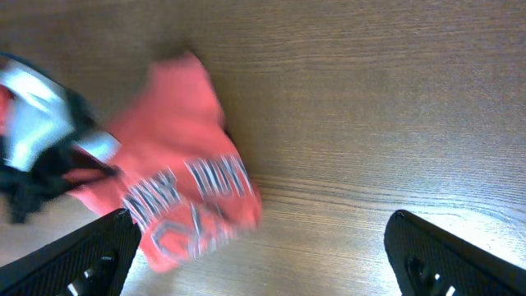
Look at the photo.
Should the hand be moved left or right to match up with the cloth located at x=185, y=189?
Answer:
left
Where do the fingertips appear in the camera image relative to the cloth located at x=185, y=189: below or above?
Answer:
below
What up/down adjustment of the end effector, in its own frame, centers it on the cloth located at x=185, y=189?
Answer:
down: 107 mm
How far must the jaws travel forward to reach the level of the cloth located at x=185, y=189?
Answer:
195 mm
